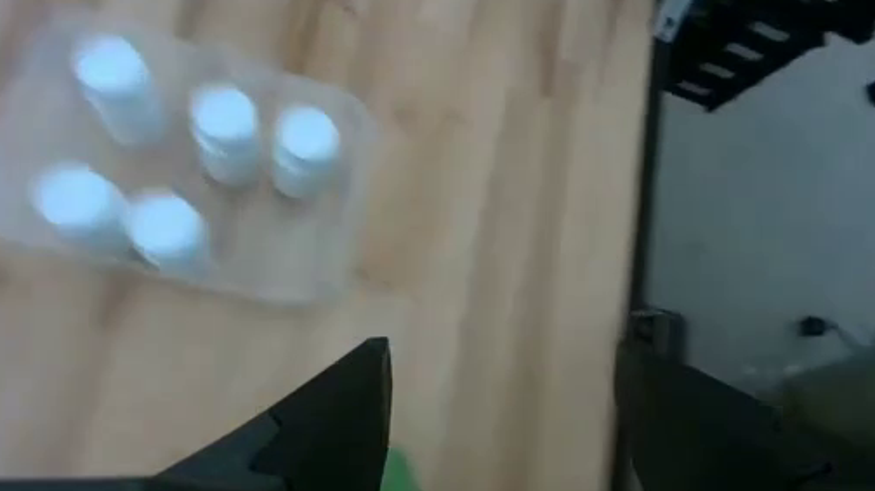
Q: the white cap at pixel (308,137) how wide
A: about 4.0cm
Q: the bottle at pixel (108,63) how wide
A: about 4.0cm
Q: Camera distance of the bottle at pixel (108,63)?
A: about 34.7cm
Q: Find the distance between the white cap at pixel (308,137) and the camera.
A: about 36.3cm
